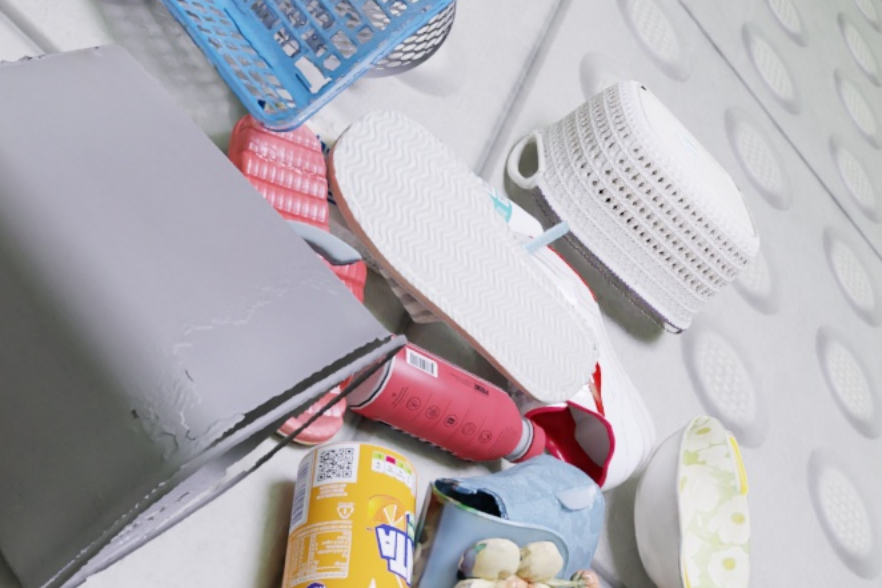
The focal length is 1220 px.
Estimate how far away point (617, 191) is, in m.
1.149
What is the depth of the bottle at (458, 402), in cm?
92.4
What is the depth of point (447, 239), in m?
0.928
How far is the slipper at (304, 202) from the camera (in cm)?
84.6
